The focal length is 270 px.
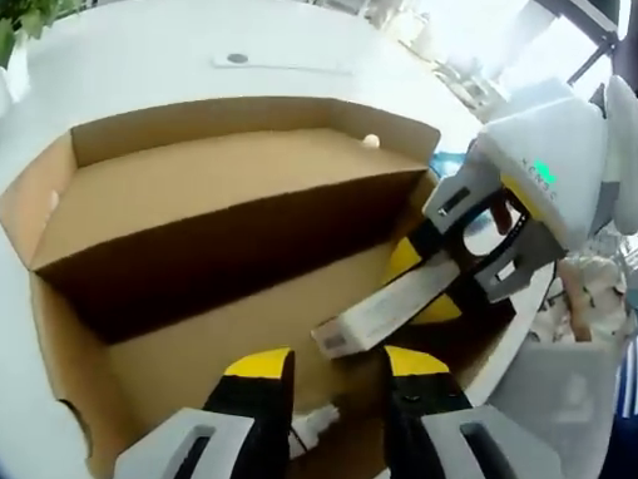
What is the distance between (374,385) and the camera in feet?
0.604

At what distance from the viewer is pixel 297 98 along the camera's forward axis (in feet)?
0.879

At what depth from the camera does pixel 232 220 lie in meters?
0.138

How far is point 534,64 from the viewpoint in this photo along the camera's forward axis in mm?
2432

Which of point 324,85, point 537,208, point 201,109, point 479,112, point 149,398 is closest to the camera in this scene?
point 537,208

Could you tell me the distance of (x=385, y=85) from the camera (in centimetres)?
48.8

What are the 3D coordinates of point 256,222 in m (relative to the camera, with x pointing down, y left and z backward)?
(-0.010, 0.037, -0.152)

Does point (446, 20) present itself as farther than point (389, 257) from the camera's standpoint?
Yes

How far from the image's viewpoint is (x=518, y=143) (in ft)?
0.235

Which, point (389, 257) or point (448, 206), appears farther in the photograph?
point (389, 257)

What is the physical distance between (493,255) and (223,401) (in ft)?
0.535

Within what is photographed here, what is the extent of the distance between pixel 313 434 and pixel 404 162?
0.224 m

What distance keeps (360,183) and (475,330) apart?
0.155 m

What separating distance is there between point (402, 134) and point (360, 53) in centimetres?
49.2

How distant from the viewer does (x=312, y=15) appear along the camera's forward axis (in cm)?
63.3

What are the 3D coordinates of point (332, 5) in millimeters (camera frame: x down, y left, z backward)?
(-2477, -86, -1995)

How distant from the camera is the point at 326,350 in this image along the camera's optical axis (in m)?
0.175

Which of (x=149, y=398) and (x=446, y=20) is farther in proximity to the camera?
(x=446, y=20)

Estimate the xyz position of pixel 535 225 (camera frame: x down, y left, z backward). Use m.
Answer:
(-0.007, -0.123, -0.113)

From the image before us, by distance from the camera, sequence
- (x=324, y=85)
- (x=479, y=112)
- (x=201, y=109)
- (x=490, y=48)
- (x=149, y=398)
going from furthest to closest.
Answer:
1. (x=490, y=48)
2. (x=479, y=112)
3. (x=324, y=85)
4. (x=201, y=109)
5. (x=149, y=398)

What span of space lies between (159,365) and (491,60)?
3899 millimetres

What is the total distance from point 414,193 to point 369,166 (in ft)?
0.197

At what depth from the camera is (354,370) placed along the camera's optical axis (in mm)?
189
